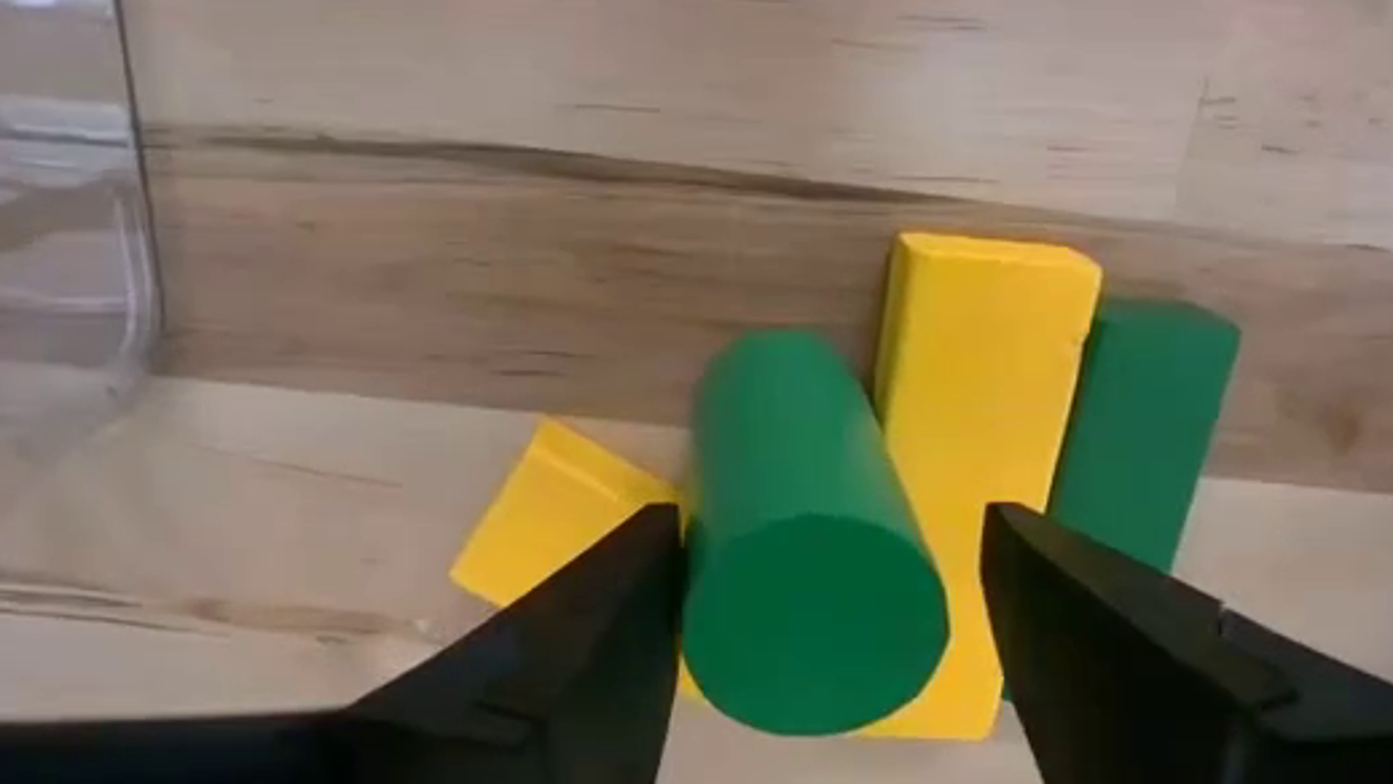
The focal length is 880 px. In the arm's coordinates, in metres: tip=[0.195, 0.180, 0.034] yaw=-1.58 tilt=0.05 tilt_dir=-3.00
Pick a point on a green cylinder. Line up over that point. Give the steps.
Green cylinder: pixel (798, 546)
Spot straight below the gripper: (849, 537)
Offset right in the image ~ -0.007 m
Offset up in the image ~ 0.010 m
Image right, in the arm's axes = (cos(yaw), sin(yaw)) = (cos(-1.58), sin(-1.58)) = (-0.009, -1.000)
Image up, in the arm's axes = (-sin(yaw), cos(yaw)) = (1.000, -0.009)
Move = offset right * image right + offset up * image up = -0.007 * (-0.009, -1.000) + 0.010 * (1.000, -0.009) = (0.010, 0.007) m
New position = tip + move = (0.195, 0.180) + (0.010, 0.007) = (0.205, 0.187) m
Length of the move = sqrt(0.010**2 + 0.007**2) = 0.012 m
Lined up before moving (within 0.02 m)? 0.012 < 0.02, so yes
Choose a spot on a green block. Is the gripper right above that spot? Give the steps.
Green block: pixel (1144, 428)
Spot straight below the gripper: (849, 537)
Offset right in the image ~ 0.049 m
Offset up in the image ~ 0.000 m
Image right, in the arm's axes = (cos(yaw), sin(yaw)) = (cos(-1.58), sin(-1.58)) = (-0.009, -1.000)
Image up, in the arm's axes = (-sin(yaw), cos(yaw)) = (1.000, -0.009)
Move = offset right * image right + offset up * image up = 0.049 * (-0.009, -1.000) + 0.000 * (1.000, -0.009) = (0.000, -0.049) m
New position = tip + move = (0.195, 0.180) + (0.000, -0.049) = (0.195, 0.131) m
Length of the move = sqrt(0.000**2 + (-0.049)**2) = 0.049 m
Lined up (within 0.02 m)? 0.049 >= 0.02, so no
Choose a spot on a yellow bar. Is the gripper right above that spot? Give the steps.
Yellow bar: pixel (986, 361)
Spot straight below the gripper: (849, 537)
Offset right in the image ~ 0.023 m
Offset up in the image ~ 0.012 m
Image right, in the arm's axes = (cos(yaw), sin(yaw)) = (cos(-1.58), sin(-1.58)) = (-0.009, -1.000)
Image up, in the arm's axes = (-sin(yaw), cos(yaw)) = (1.000, -0.009)
Move = offset right * image right + offset up * image up = 0.023 * (-0.009, -1.000) + 0.012 * (1.000, -0.009) = (0.012, -0.023) m
New position = tip + move = (0.195, 0.180) + (0.012, -0.023) = (0.207, 0.157) m
Length of the move = sqrt(0.012**2 + (-0.023)**2) = 0.026 m
Lined up (within 0.02 m)? 0.026 >= 0.02, so no
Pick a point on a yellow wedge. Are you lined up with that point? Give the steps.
Yellow wedge: pixel (546, 508)
Spot straight below the gripper: (849, 537)
Offset right in the image ~ -0.046 m
Offset up in the image ~ -0.013 m, ignoring height (the point only appears above the landing spot because of the viewpoint)
Image right, in the arm's axes = (cos(yaw), sin(yaw)) = (cos(-1.58), sin(-1.58)) = (-0.009, -1.000)
Image up, in the arm's axes = (-sin(yaw), cos(yaw)) = (1.000, -0.009)
Move = offset right * image right + offset up * image up = -0.046 * (-0.009, -1.000) + (-0.013) * (1.000, -0.009) = (-0.013, 0.046) m
New position = tip + move = (0.195, 0.180) + (-0.013, 0.046) = (0.182, 0.226) m
Length of the move = sqrt((-0.013)**2 + 0.046**2) = 0.048 m
Lined up (within 0.02 m)? 0.048 >= 0.02, so no
